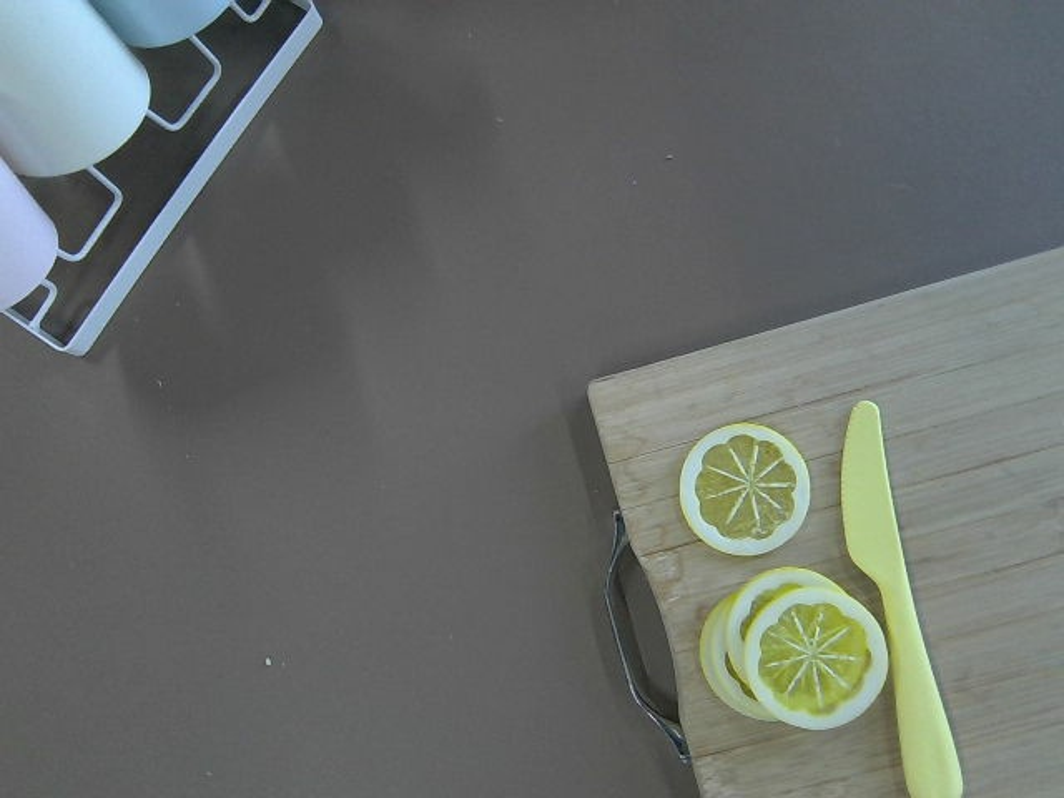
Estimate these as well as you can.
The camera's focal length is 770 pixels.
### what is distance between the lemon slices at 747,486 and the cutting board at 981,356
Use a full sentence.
The actual distance between the lemon slices at 747,486 and the cutting board at 981,356 is close to 12.3 centimetres.

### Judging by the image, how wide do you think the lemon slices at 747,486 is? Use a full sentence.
A grasp on the lemon slices at 747,486 requires a jaw opening of about 5.8 centimetres.

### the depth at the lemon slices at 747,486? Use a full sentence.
Relative to the camera, the lemon slices at 747,486 sits at a depth of 34.6 centimetres.

